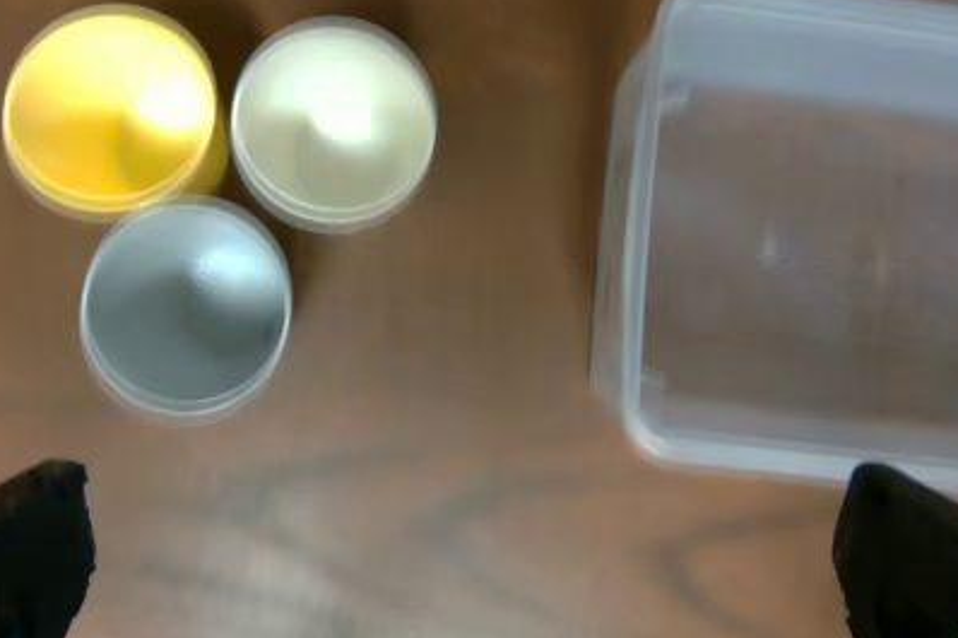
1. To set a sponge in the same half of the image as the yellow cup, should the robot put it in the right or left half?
left
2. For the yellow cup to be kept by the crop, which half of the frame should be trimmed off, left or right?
right
